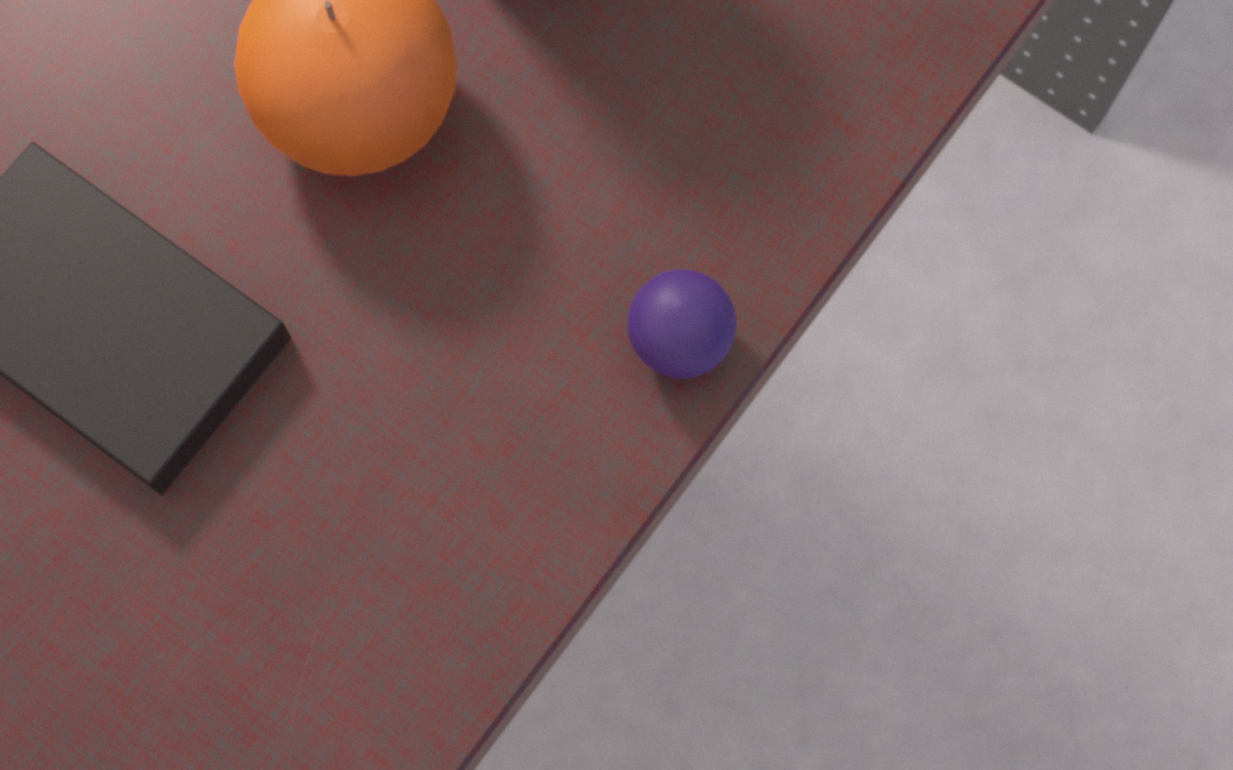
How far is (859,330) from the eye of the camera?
59.75 inches

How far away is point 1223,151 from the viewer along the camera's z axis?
1561mm

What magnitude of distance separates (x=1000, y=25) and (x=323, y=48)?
269mm

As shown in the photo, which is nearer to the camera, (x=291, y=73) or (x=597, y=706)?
(x=291, y=73)

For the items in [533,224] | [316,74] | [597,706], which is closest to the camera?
[316,74]

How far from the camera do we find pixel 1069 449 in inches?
58.65

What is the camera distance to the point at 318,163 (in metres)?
0.687

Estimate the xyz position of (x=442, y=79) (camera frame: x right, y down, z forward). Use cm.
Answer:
(-6.3, -11.1, 68.5)

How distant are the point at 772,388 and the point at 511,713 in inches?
33.30

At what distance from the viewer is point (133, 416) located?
2.229 ft

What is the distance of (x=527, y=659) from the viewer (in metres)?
0.675

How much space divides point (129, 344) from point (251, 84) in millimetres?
105

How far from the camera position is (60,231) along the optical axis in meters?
0.700

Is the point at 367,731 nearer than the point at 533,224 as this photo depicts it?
Yes

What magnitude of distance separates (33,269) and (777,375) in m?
0.882

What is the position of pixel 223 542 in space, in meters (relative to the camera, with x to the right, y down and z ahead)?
(-0.143, 0.057, 0.687)

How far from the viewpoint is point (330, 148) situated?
0.677 metres
